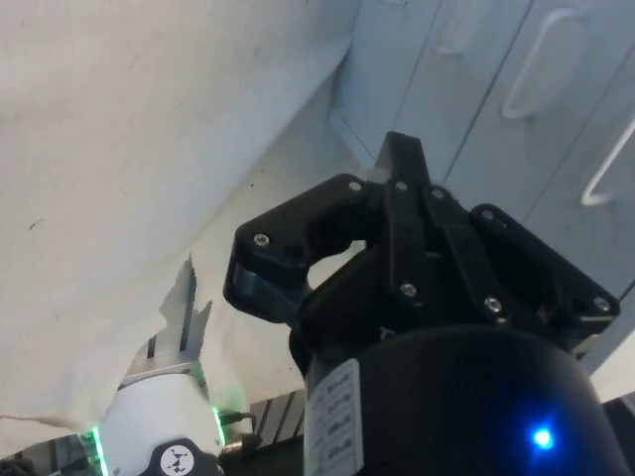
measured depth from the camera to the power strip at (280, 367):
No power strip visible.
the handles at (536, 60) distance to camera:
0.335 m.
